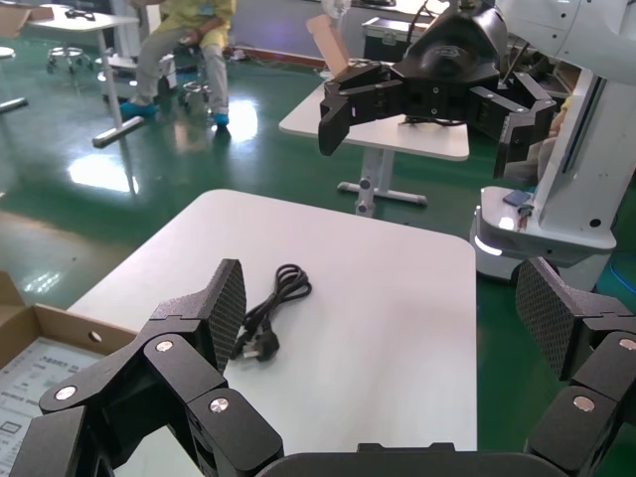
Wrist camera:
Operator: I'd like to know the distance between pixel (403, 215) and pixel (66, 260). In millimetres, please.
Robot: approximately 1669mm
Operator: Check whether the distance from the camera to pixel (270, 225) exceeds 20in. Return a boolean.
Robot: true
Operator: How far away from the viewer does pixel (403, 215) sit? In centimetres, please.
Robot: approximately 244.0cm
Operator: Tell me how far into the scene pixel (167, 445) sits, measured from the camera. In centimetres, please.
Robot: approximately 48.9cm
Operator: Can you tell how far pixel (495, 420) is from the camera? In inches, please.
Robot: approximately 54.8in
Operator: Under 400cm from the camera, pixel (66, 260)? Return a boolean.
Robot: true
